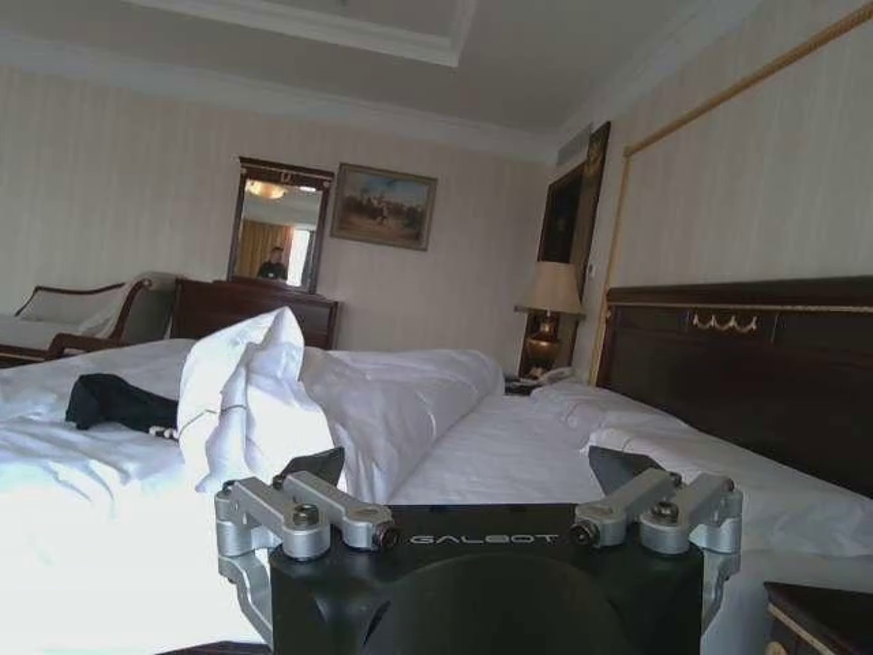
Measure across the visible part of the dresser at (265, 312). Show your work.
Real size ≈ 116.6 cm
Opposite edges: (175, 306), (337, 317)
Size in the image = sqrt((337 - 175)^2 + (317 - 306)^2) = 162 px
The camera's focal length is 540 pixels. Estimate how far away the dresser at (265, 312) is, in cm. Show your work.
Depth = focal length * real size / size in the image = 540 * 116.6 / 162 = 388.7 cm
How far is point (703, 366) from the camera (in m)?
2.00
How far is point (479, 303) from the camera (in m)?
4.58
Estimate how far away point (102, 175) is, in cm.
420.9
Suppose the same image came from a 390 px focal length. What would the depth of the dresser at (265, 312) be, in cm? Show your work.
Depth = focal length * real size / size in the image = 390 * 116.6 / 162 = 280.7 cm
